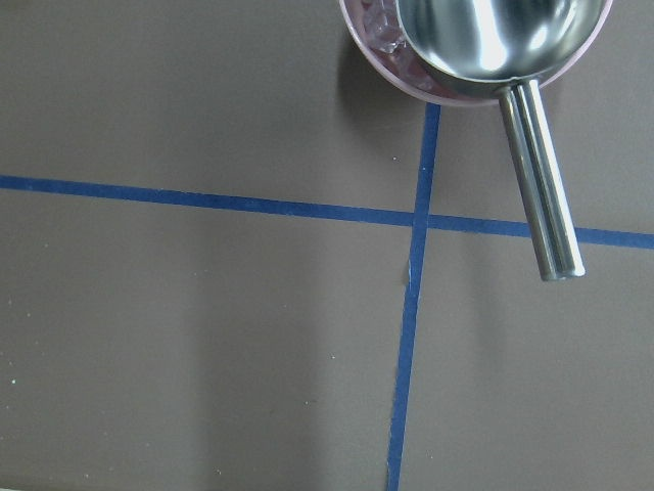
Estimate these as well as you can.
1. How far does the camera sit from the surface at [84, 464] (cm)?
Around 35.8 centimetres.
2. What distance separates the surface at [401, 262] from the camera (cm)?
Estimated at 33.0 centimetres.
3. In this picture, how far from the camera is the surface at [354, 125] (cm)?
I'd estimate 32.6 centimetres.
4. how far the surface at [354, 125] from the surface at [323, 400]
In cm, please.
Best guess: 19.6 centimetres.
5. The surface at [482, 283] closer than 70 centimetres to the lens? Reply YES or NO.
YES.
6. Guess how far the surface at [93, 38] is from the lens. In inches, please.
13.3 inches, roughly.
